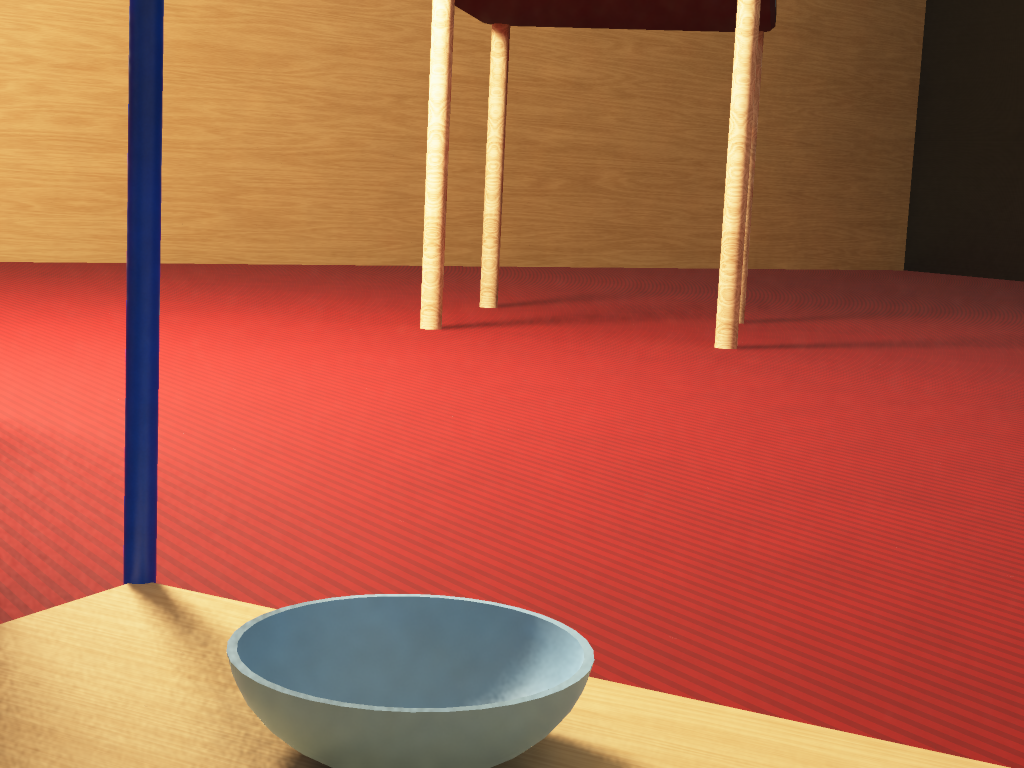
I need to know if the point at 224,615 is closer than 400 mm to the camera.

no

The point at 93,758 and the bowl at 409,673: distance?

105 mm

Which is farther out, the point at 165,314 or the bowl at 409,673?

the point at 165,314

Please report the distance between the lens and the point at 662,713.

475 mm

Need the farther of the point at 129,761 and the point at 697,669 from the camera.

the point at 697,669

